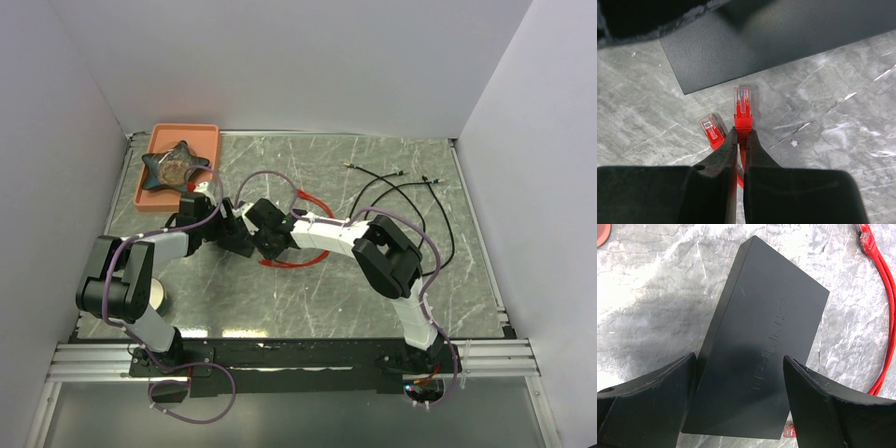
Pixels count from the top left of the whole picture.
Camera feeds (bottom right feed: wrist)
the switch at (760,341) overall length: 15.5 cm.
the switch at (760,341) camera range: 15.1 cm.
